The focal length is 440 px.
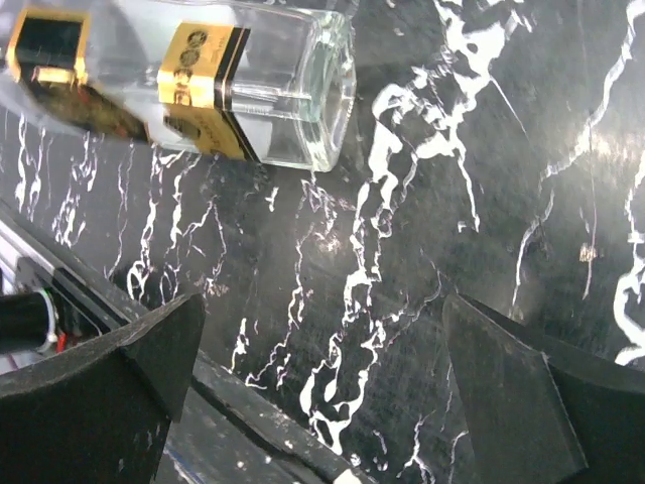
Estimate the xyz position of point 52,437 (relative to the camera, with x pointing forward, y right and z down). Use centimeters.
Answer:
(6.8, -4.2, 3.1)

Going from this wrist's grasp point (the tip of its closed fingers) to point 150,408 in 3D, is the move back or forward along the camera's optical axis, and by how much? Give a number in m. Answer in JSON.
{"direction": "back", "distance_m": 0.043}

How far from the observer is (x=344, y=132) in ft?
0.809

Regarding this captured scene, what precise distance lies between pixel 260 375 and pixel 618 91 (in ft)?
0.846

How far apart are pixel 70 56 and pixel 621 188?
25.6cm

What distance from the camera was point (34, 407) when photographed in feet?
0.212

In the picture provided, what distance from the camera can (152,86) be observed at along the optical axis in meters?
0.201

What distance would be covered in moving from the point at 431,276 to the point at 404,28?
13.4 cm

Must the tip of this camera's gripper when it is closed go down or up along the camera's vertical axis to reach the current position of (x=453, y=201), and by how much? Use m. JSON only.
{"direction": "up", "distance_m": 0.041}

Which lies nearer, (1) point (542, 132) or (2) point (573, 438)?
(2) point (573, 438)

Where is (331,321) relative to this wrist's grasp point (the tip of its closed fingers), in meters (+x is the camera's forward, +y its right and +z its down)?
(0.117, 0.005, 0.028)

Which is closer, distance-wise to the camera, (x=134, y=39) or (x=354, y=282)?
(x=134, y=39)

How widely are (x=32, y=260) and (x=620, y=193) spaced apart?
561mm

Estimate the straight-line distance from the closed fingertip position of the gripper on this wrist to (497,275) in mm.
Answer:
104

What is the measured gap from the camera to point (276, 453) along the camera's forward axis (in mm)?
299

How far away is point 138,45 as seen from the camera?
20.4 cm

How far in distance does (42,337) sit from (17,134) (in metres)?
0.249

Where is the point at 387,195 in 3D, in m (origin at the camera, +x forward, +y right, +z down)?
(0.242, 0.036, -0.026)

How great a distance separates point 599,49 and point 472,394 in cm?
15.8

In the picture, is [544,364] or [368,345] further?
[368,345]

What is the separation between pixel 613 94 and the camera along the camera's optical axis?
0.592ft

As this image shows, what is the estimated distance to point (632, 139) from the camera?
17.7cm

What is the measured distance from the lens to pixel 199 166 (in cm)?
33.2

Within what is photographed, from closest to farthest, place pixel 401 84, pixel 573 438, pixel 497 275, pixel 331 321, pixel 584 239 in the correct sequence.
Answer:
1. pixel 573 438
2. pixel 584 239
3. pixel 497 275
4. pixel 401 84
5. pixel 331 321

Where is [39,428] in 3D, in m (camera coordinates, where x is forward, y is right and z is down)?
(0.065, -0.042, 0.028)

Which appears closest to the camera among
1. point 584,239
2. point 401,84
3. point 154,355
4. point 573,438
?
point 573,438

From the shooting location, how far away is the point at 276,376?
0.292 metres
